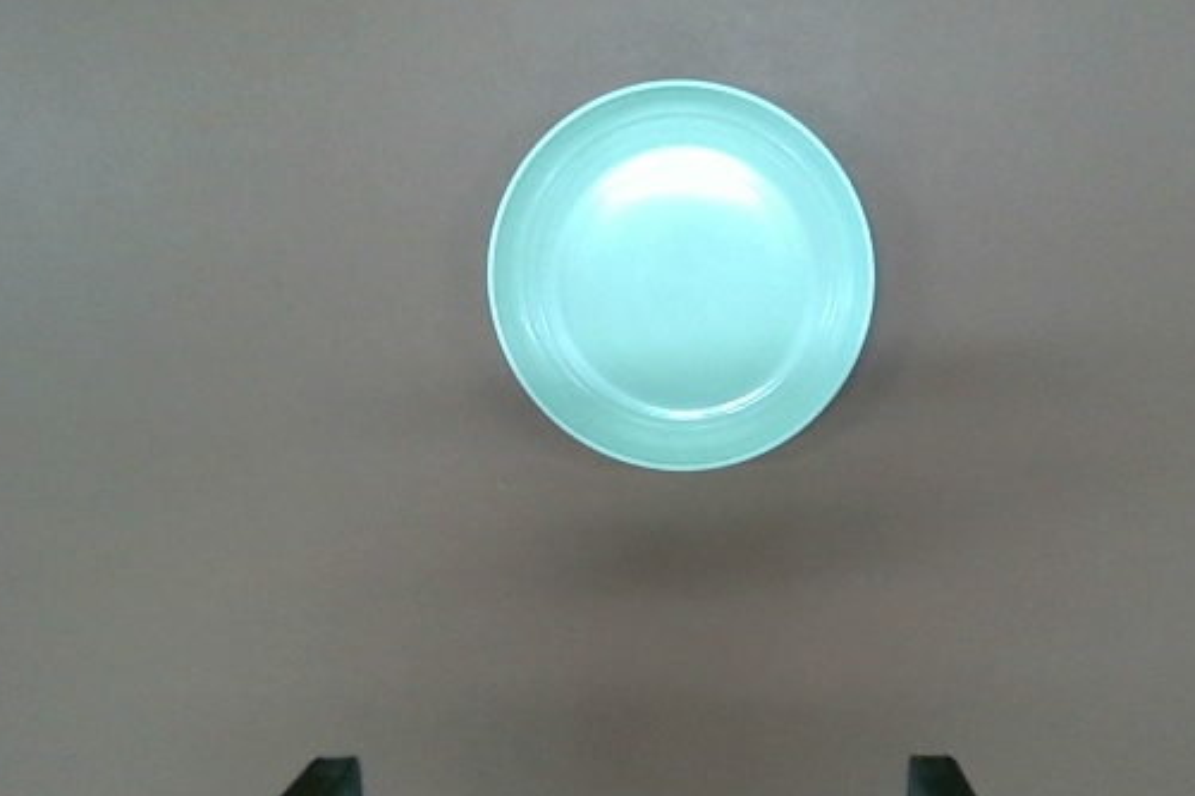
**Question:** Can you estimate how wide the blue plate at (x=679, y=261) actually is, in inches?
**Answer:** 7.7 in

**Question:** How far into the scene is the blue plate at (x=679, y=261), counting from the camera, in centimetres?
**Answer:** 48.8 cm

